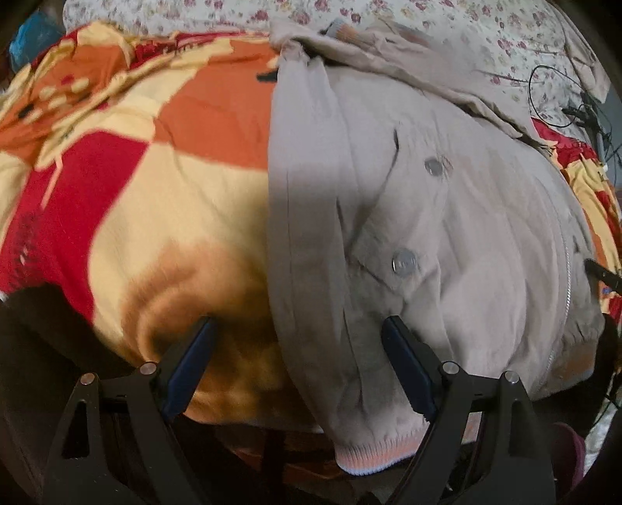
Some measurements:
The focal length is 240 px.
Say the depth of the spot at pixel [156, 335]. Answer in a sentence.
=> In camera coordinates, the spot at pixel [156, 335] has a depth of 9.7cm.
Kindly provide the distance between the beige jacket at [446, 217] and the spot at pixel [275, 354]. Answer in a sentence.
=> The direct distance between the beige jacket at [446, 217] and the spot at pixel [275, 354] works out to 12.5cm.
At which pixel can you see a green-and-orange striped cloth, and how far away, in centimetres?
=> This image doesn't seem to have a green-and-orange striped cloth in it.
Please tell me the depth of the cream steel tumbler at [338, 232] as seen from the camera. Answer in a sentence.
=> I don't see the cream steel tumbler anywhere in the frame.
